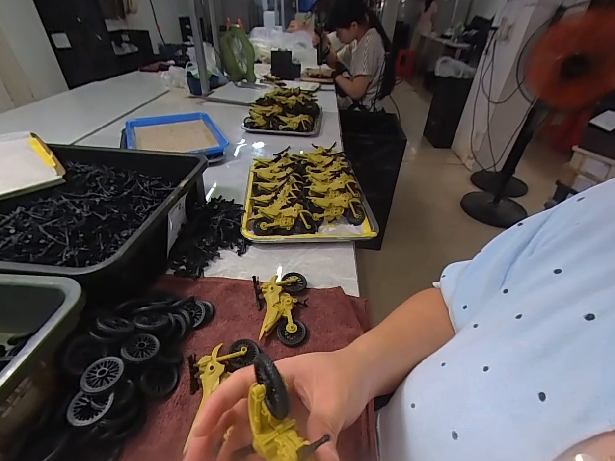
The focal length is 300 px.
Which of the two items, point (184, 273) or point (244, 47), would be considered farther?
point (244, 47)

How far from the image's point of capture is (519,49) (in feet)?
6.948

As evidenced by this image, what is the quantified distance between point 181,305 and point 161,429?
14.3 cm

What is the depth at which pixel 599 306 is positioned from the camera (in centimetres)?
17.8

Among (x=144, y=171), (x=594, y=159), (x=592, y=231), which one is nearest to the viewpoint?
(x=592, y=231)

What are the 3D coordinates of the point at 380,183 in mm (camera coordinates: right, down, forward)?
(376, -242, 1546)

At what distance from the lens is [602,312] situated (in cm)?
17.5

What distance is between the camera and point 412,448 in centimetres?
22.4

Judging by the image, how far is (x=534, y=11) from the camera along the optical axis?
2024 mm

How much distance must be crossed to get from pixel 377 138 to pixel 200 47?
0.915 metres

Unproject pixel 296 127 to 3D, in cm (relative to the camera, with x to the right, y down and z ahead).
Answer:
(-3.9, -35.3, 102.0)

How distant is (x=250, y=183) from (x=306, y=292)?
0.320 metres

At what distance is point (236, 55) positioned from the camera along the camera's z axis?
169.9 centimetres

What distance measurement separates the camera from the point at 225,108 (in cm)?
132.6

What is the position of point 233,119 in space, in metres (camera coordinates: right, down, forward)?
(-0.313, -0.472, 1.269)

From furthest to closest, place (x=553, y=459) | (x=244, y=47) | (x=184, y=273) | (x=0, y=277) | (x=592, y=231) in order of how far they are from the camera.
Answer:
(x=244, y=47)
(x=184, y=273)
(x=0, y=277)
(x=592, y=231)
(x=553, y=459)

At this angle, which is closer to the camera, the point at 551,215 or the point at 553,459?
the point at 553,459

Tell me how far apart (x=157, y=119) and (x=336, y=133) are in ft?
2.031

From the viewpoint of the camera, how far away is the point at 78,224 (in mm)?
494

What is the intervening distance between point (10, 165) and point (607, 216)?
33.85 inches

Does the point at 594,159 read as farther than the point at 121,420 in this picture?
Yes

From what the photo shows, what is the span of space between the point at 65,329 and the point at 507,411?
0.391 metres

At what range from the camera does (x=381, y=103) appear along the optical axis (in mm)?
1779
